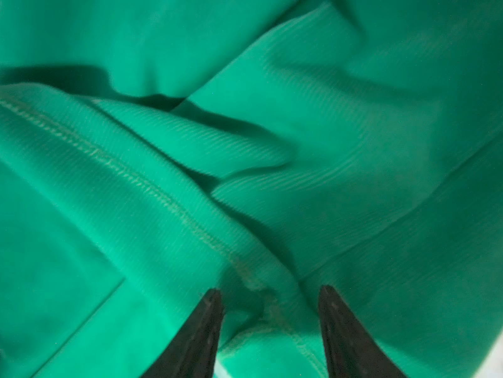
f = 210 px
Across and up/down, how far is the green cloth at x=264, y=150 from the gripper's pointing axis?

left: 0.1 cm, up: 5.9 cm

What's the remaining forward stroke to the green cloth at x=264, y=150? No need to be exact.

1 inch

